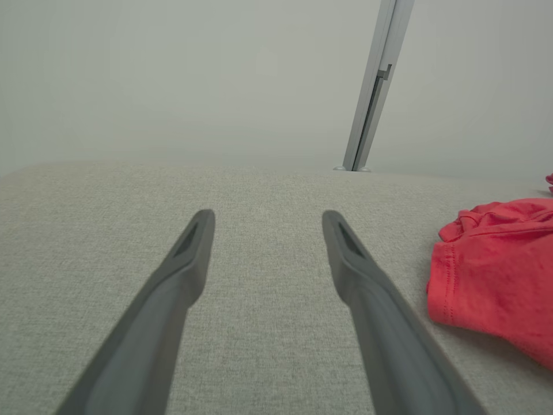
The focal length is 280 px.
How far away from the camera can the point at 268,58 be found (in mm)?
627

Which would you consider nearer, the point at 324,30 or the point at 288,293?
the point at 288,293

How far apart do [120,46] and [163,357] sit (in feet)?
2.444

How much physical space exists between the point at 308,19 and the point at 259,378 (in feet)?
2.155

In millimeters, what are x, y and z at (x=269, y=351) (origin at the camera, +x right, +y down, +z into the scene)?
(-5, 99, 197)

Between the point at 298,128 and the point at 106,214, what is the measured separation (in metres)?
0.520

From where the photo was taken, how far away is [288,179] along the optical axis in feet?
1.390

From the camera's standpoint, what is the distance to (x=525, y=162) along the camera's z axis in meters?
0.781

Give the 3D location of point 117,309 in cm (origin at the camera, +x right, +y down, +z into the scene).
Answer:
(-12.1, 7.8, 21.5)

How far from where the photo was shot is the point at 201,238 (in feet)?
0.295

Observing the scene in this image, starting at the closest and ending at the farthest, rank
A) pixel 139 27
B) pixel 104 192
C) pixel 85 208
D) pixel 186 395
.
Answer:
pixel 186 395, pixel 85 208, pixel 104 192, pixel 139 27

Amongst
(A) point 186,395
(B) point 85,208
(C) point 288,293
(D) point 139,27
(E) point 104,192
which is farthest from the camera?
(D) point 139,27

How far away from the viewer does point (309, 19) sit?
23.06 inches

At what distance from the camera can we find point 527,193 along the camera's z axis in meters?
0.459

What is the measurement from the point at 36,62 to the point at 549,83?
123.9 cm

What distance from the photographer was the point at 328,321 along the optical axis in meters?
0.219

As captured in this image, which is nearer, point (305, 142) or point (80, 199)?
point (80, 199)

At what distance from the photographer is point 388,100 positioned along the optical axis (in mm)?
689

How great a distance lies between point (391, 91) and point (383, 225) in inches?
19.20

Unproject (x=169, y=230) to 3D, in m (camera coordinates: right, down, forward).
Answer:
(-0.111, 0.023, 0.294)

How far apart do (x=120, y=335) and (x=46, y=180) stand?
43.5cm

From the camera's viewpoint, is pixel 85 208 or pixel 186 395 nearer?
pixel 186 395

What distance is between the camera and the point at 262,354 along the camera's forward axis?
19.5 cm
